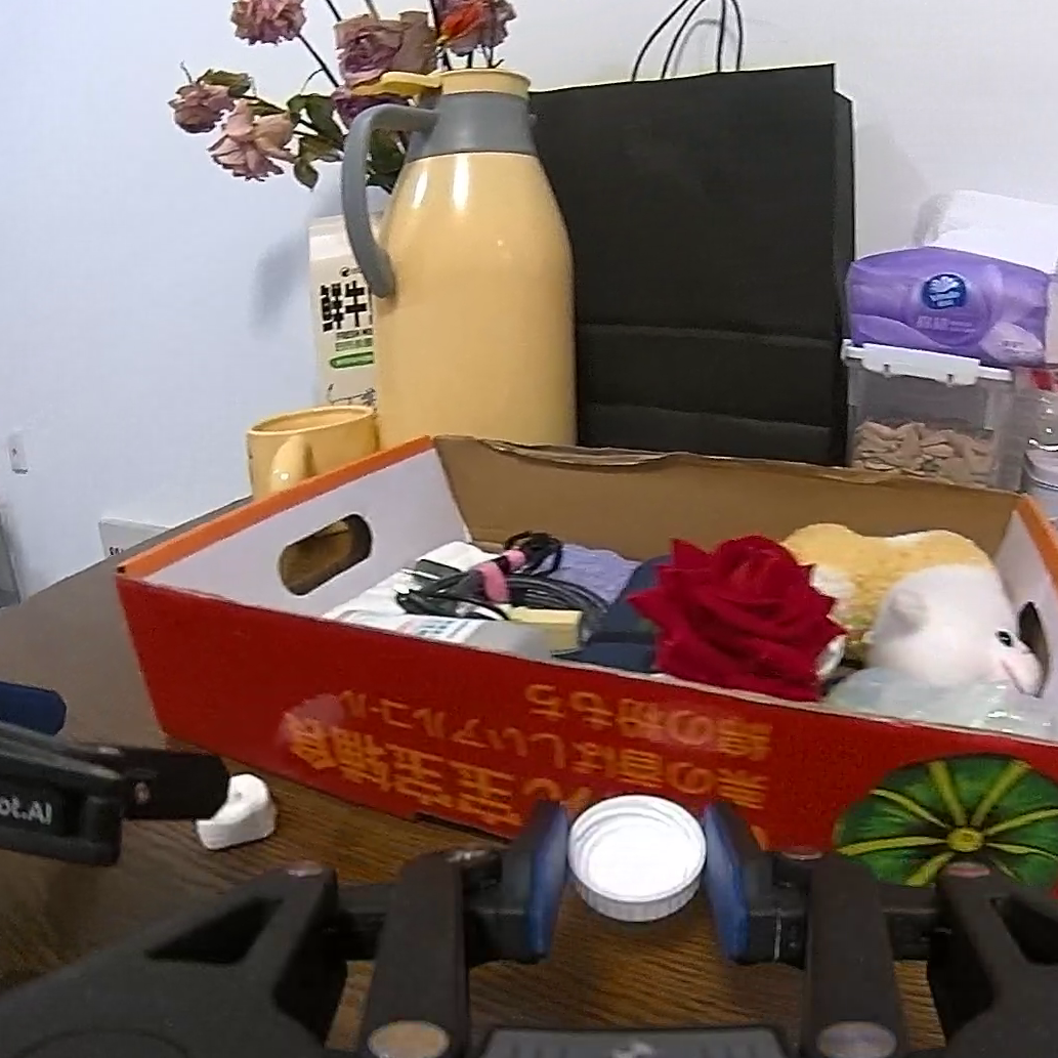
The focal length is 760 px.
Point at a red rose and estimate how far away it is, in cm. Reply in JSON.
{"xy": [738, 618], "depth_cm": 19.6}
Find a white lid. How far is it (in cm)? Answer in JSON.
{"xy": [636, 854], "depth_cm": 12.1}
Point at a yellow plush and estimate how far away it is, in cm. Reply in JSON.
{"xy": [858, 567], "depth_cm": 29.8}
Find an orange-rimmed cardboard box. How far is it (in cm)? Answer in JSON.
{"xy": [397, 724], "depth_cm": 20.5}
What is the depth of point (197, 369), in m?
0.877
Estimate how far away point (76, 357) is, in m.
0.990
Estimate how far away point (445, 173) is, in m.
0.400
